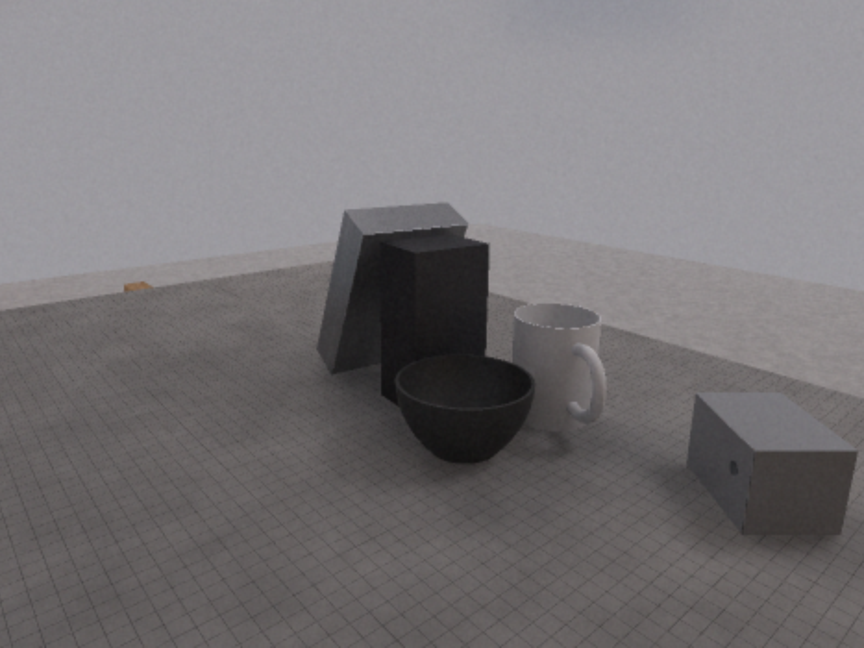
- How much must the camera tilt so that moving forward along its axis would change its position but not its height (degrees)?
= 18
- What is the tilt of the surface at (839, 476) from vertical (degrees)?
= 0
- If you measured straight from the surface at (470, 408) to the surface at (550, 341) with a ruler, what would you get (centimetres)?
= 8.7
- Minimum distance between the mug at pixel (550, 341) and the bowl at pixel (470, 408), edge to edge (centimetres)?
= 0.9
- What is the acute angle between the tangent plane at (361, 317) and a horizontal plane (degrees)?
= 65
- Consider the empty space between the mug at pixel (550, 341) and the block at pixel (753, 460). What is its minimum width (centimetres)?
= 6.1
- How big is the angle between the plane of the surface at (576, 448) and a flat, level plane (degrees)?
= 0
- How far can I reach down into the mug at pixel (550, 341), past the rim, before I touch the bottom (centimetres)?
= 8.2
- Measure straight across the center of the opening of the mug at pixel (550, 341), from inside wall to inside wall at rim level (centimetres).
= 6.8
